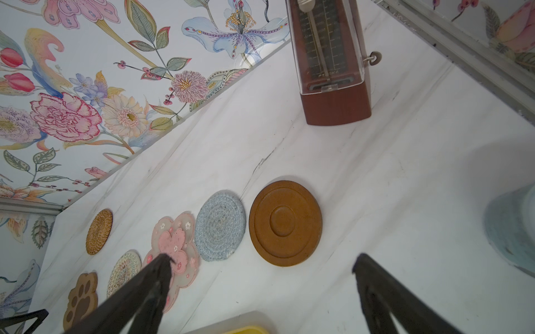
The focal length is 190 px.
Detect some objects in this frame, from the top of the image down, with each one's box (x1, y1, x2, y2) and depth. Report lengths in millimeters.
brown wooden metronome: [287, 0, 381, 126], 196 mm
round brown wooden coaster: [249, 181, 322, 266], 264 mm
round light blue coaster: [194, 190, 246, 261], 317 mm
round beige woven coaster: [86, 209, 113, 255], 495 mm
pink flower coaster: [143, 213, 199, 313], 361 mm
round beige woven coaster: [107, 250, 142, 298], 394 mm
brown paw coaster: [63, 272, 98, 331], 425 mm

